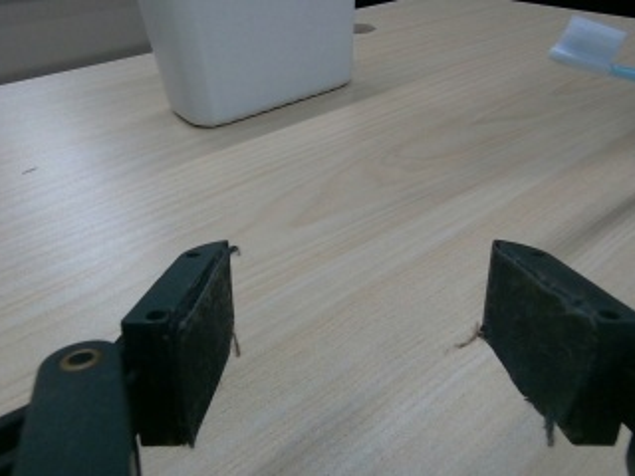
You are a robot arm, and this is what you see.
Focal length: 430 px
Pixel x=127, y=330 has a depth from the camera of 6.8cm.
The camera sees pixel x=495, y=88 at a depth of 33.8cm.
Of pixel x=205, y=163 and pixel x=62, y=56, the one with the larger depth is pixel x=62, y=56.
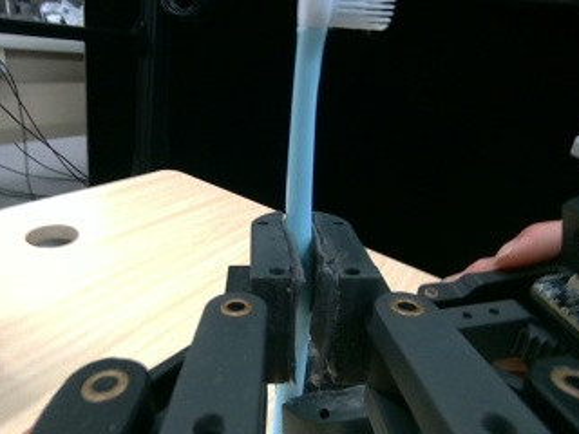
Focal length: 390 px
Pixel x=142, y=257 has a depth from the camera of 38.2cm.
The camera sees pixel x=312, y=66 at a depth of 9.0cm.
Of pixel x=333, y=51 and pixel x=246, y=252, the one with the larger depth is pixel x=333, y=51.
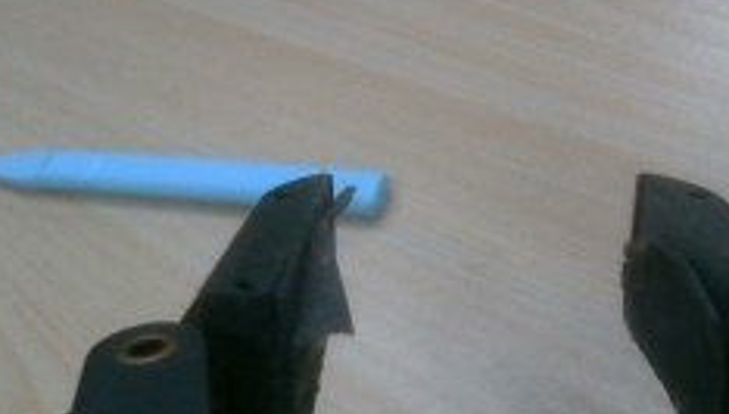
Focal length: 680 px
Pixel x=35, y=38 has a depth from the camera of 26.8cm.
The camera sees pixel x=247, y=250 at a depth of 7.9cm.
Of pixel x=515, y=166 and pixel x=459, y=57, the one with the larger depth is pixel x=459, y=57.
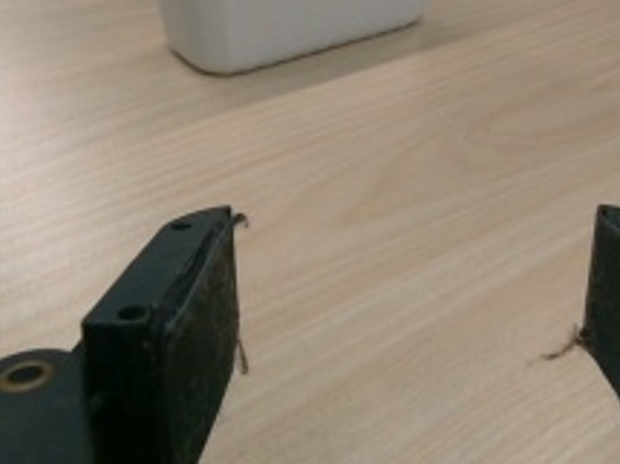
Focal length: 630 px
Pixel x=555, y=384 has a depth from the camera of 15.9cm.
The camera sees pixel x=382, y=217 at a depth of 21.7cm.
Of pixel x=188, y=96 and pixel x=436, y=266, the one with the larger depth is pixel x=188, y=96.
